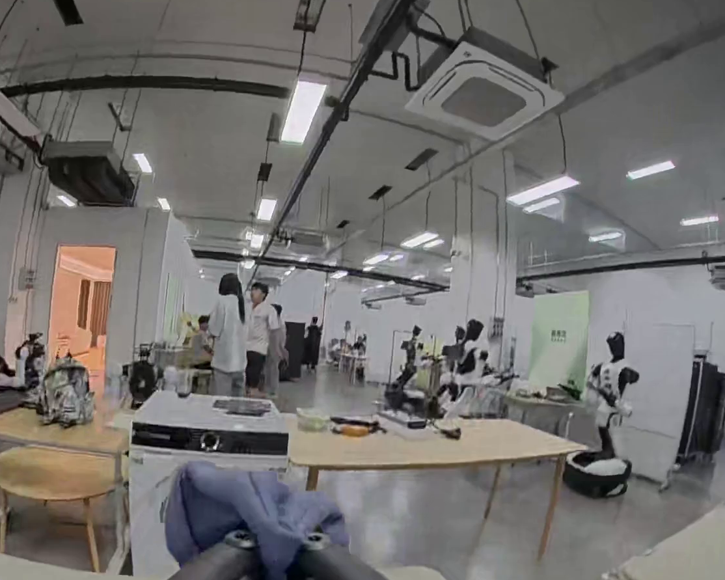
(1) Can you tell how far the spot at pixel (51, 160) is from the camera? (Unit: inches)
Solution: 146.9
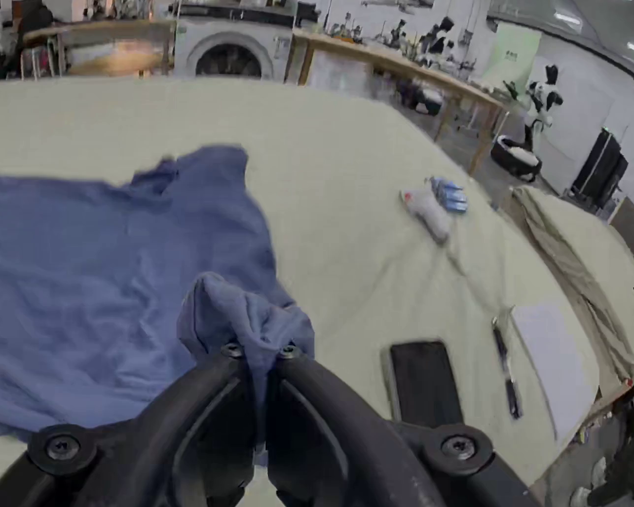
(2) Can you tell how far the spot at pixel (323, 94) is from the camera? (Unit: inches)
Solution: 35.1
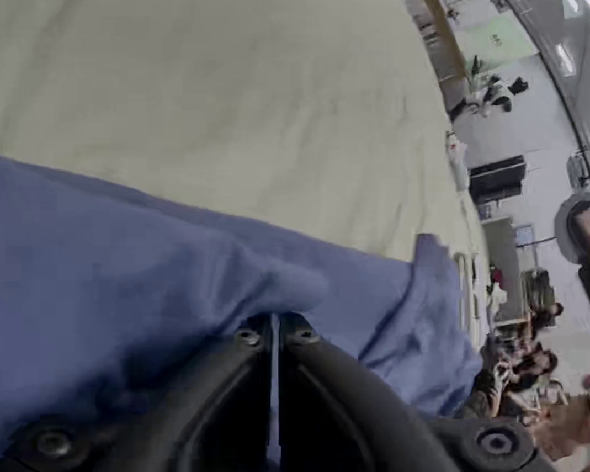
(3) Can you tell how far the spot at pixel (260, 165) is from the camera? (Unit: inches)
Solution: 5.5
